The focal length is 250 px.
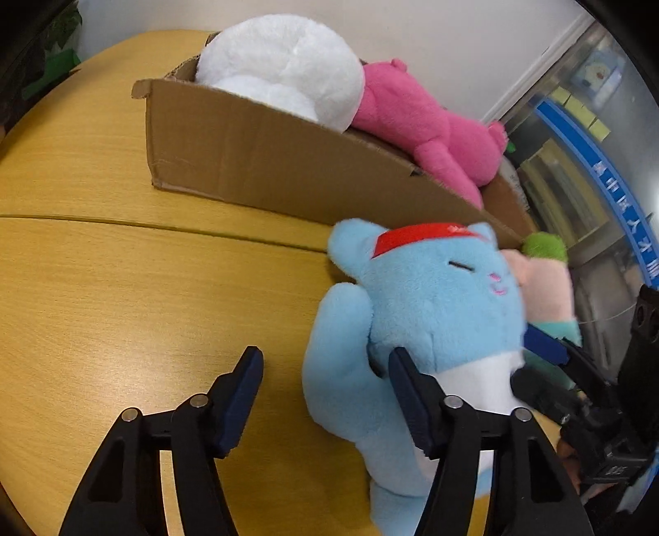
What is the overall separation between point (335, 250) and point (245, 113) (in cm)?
10.0

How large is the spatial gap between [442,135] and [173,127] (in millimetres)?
308

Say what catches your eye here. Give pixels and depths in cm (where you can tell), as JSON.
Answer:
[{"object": "cardboard box", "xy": [264, 161], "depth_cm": 12.8}, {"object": "pink plush", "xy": [416, 124], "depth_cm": 25.3}, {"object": "bear", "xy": [428, 330], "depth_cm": 11.8}, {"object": "white plush", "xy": [280, 62]}]

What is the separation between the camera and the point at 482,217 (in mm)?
172

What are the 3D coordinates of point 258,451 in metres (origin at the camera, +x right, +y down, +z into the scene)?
(-0.037, 0.090, 0.112)

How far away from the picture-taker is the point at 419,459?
94mm

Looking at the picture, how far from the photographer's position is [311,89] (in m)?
0.133

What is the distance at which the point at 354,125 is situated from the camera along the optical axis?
267 millimetres

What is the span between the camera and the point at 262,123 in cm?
10.4

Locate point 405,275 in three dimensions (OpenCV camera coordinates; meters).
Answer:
(0.042, -0.005, 0.132)

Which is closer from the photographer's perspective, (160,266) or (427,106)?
(160,266)

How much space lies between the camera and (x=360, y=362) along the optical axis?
0.406 ft

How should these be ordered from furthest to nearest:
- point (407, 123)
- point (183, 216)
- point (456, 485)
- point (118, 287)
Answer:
point (407, 123) → point (183, 216) → point (118, 287) → point (456, 485)

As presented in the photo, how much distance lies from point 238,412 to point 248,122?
133mm

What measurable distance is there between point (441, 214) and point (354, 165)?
0.082 metres

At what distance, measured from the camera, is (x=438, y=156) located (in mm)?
275

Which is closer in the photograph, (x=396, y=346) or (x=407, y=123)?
(x=396, y=346)

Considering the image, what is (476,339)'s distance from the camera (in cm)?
11.3
